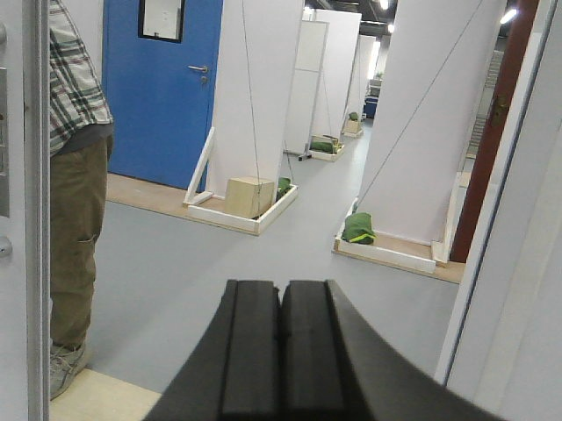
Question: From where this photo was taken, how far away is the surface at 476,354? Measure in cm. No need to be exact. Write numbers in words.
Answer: fifty-one centimetres

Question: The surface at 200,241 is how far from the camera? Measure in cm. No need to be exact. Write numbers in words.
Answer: two hundred seventy-two centimetres

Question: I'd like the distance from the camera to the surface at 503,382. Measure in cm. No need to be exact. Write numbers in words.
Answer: fifty-one centimetres

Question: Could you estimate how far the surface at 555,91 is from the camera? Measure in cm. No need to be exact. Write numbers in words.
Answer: forty-one centimetres

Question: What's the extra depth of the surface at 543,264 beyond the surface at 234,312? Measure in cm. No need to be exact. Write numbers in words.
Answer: thirty-six centimetres

